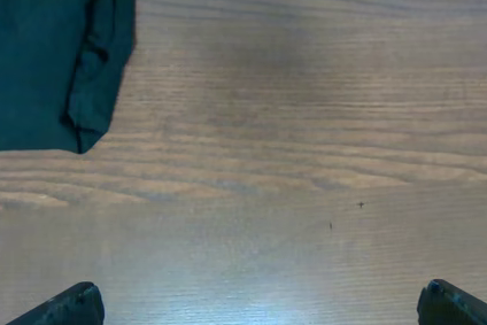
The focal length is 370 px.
Input: camera to the dark garment located at (13, 30) distance pls
Give it in millimeters. Leave out the unit.
Output: 348
Input: Determine the vertical component, in the gripper camera image, of the dark garment located at (13, 30)'s offset from the gripper's pointing line. Give it in millimeters.
Output: 37 up
Input: Is the dark garment located at (13, 30) leftward or rightward of the gripper?
Output: left
